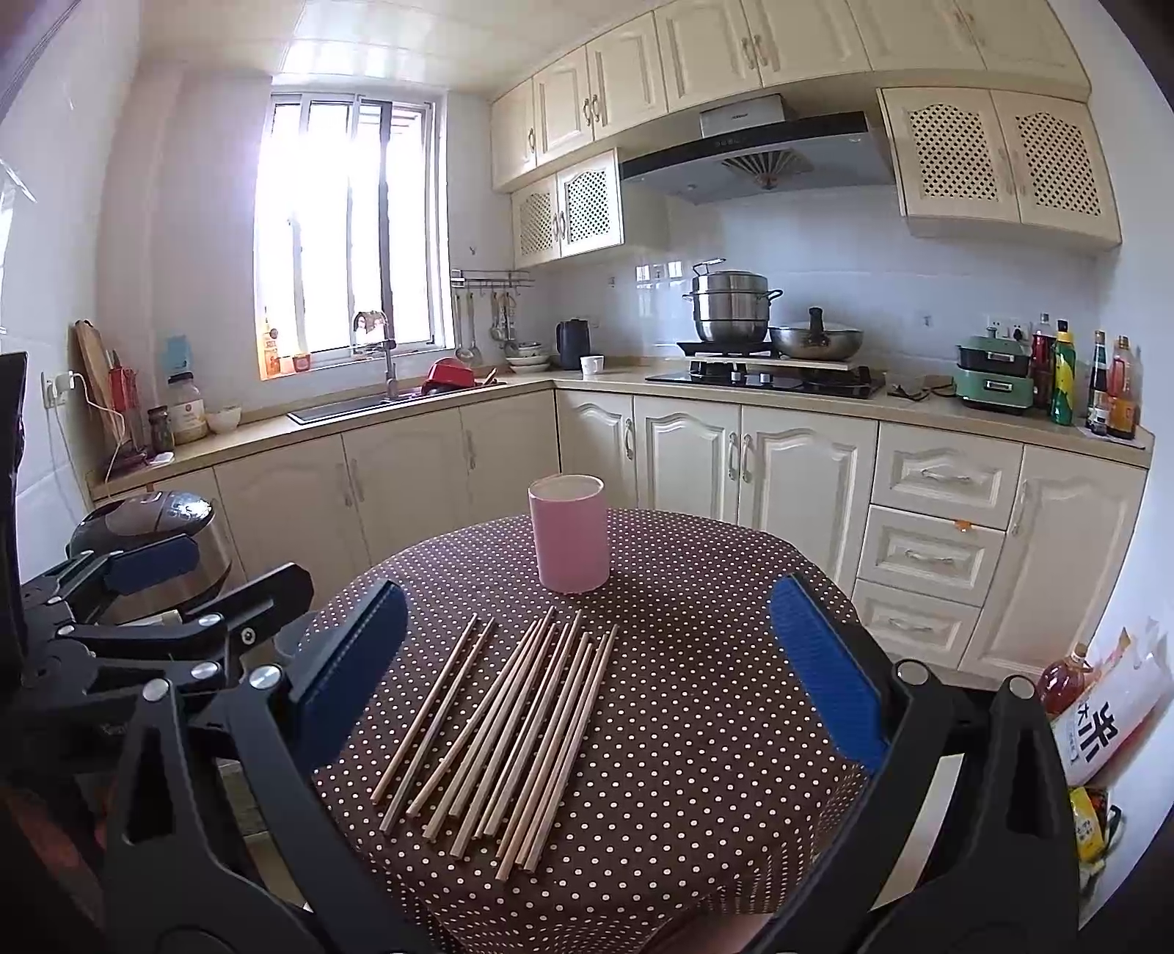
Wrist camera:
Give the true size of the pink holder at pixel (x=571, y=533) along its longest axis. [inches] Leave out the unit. 5.4
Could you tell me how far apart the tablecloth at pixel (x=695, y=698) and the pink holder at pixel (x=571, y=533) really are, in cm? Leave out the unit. 21.3
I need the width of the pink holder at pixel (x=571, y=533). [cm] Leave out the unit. 7.9
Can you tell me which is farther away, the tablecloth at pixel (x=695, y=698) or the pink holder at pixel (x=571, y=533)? pink holder
